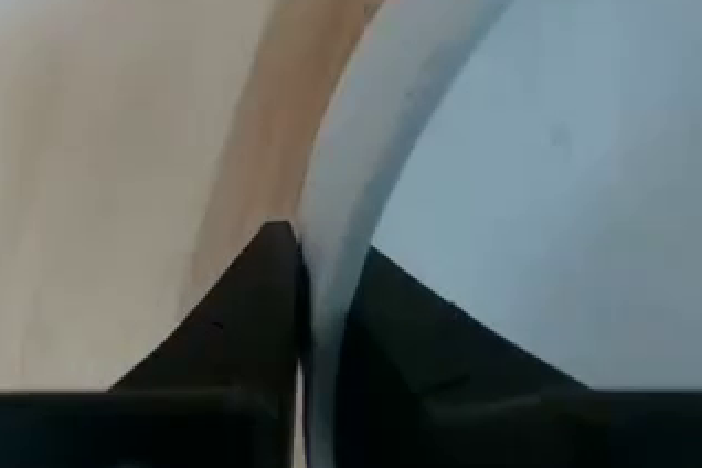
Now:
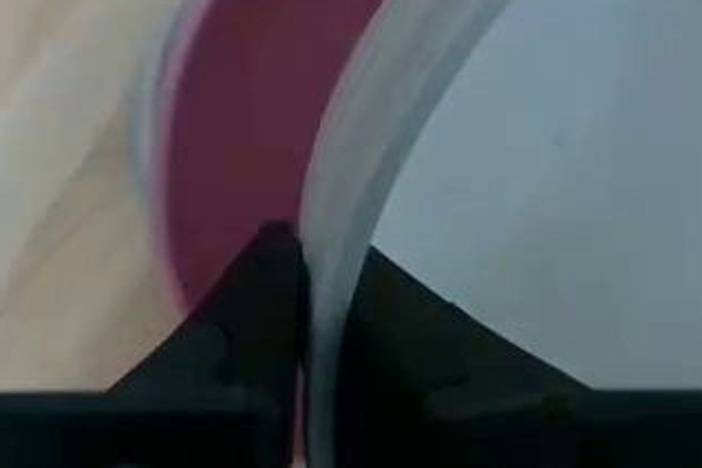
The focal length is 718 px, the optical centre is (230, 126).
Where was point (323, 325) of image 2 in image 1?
on the gripper
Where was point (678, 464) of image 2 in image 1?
on the gripper
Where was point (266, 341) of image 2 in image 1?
on the gripper
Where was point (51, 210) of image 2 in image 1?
out of view
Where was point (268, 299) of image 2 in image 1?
on the gripper
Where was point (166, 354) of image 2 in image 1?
on the gripper
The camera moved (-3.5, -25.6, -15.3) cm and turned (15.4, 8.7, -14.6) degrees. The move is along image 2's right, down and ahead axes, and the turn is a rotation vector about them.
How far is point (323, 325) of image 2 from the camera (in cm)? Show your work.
Match in image 1: it moves with the camera, so can't triangulate
Depth ≈ 8.1 cm
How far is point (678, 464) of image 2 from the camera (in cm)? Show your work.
Match in image 1: it moves with the camera, so can't triangulate
Depth ≈ 3.6 cm
